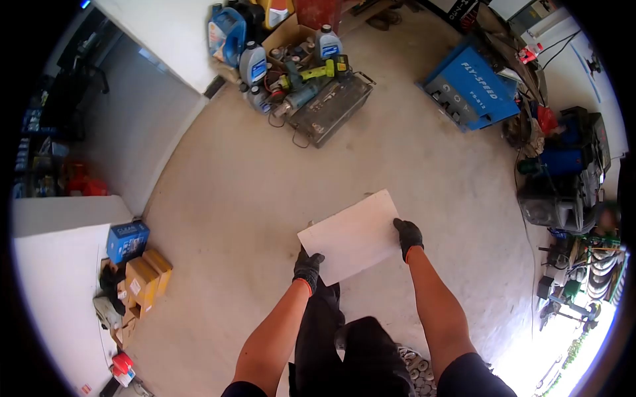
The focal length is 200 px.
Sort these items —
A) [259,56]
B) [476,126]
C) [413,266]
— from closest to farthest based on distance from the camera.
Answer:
[413,266], [259,56], [476,126]

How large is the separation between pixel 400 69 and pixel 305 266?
1.193 meters

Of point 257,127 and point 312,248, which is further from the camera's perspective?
point 257,127

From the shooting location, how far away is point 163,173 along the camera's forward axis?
100.5cm

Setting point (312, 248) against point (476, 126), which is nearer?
point (312, 248)

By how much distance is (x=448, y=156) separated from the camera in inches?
42.11

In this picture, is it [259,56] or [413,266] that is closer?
[413,266]

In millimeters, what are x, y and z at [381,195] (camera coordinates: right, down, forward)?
(172, -24, 596)

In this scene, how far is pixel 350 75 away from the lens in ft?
2.728

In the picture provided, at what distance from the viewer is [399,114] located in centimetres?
106.4

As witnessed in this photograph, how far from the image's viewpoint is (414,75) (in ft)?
3.241

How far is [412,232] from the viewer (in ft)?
1.677

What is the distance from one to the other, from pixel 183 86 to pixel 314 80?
0.865 m

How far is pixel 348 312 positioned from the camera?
3.516 ft

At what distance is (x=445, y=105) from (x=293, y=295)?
4.274 ft

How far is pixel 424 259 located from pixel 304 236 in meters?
0.342

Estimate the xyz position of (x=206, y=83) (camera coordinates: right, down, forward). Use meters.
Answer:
(-0.670, -0.683, 0.862)

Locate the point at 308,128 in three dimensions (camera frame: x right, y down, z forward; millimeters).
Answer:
(-65, -320, 833)

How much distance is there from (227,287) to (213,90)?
1.163 m

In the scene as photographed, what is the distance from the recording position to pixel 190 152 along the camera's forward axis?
1002 millimetres

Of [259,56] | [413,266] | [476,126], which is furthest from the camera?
[476,126]

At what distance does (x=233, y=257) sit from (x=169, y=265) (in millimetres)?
515

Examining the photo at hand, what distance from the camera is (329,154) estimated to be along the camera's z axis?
1.045 m
